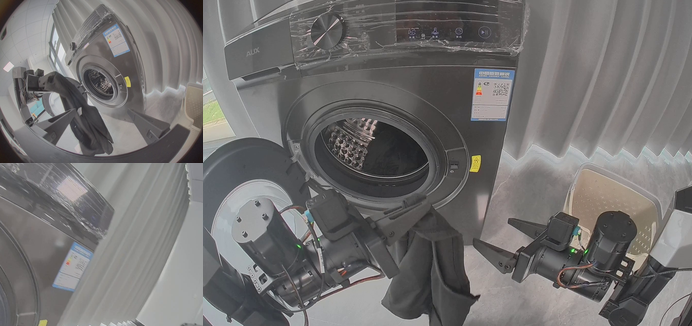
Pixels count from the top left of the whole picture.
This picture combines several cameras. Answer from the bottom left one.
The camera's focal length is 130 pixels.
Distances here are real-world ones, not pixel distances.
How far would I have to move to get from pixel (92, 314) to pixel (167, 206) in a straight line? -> 1.63 m
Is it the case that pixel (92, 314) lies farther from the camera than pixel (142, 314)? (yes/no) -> No
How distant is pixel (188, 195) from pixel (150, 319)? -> 2.64 m
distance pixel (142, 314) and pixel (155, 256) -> 1.26 m
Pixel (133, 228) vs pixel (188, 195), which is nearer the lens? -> Pixel (133, 228)
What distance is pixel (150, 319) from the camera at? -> 2.03 m
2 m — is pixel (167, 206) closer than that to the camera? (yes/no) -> Yes
